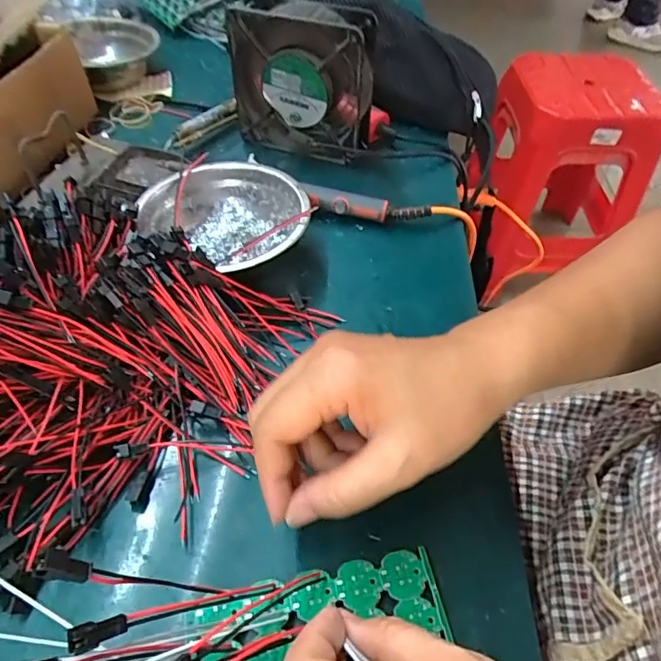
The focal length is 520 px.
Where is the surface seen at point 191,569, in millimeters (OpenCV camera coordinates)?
(-70, 120, 261)

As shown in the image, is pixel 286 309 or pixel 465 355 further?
pixel 286 309

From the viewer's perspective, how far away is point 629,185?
1107 millimetres

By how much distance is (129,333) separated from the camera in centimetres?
30.8

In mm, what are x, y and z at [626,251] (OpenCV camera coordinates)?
(182, -49, 319)

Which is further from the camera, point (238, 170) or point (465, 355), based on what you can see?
point (238, 170)

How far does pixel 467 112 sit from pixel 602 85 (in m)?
0.845

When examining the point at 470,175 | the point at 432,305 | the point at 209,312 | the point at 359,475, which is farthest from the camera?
the point at 470,175

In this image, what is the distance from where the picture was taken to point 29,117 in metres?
0.430

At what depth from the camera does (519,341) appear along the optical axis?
0.828 feet

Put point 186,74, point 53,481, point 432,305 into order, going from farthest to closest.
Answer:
point 186,74
point 432,305
point 53,481

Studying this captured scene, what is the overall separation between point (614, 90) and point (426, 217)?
3.197 feet

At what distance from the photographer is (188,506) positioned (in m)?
0.282

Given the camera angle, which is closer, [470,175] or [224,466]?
[224,466]

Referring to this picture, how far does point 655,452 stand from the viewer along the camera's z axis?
26.9 cm

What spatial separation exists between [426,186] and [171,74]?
0.320m

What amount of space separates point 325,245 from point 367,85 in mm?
149

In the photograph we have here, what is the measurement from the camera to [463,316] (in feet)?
1.223

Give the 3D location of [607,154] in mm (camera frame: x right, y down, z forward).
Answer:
(572, -363, 1074)

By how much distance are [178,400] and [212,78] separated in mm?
438

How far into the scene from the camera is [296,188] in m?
0.398

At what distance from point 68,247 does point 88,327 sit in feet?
0.190

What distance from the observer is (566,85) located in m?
1.112
